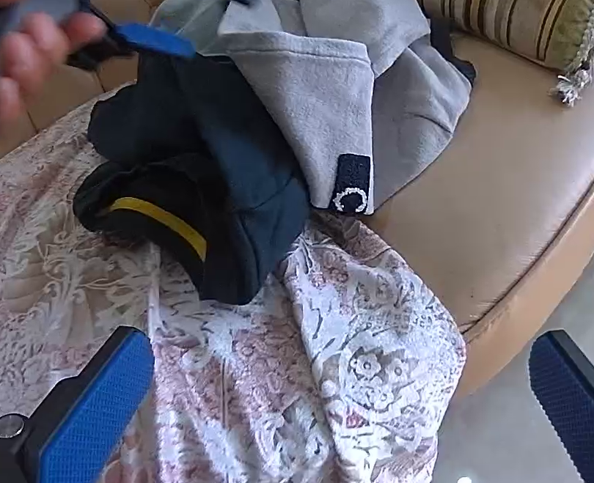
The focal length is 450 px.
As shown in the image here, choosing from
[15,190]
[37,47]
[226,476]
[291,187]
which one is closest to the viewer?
[37,47]

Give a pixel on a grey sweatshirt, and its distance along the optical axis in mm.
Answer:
[342, 76], 307 mm

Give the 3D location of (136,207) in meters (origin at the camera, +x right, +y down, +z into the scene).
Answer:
(-0.122, -0.024, 0.328)

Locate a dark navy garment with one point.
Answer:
[217,164]

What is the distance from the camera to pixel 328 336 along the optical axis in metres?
0.282

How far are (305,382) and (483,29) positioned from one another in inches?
16.83

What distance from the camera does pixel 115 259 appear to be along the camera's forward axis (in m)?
0.344

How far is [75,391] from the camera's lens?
0.084m

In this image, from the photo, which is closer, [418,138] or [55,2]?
[55,2]

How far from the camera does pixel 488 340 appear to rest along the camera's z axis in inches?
12.46

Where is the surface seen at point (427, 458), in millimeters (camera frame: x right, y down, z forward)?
(97, 173, 316)

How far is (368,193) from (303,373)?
0.460 ft

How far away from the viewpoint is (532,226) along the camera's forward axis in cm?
32.2

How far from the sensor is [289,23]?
0.358 metres

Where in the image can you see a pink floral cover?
[56, 325]

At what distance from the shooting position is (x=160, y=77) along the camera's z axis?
358 mm

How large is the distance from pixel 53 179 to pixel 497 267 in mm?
467

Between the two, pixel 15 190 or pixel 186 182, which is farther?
pixel 15 190

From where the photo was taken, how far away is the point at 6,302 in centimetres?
34.0

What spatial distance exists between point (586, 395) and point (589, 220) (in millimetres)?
366
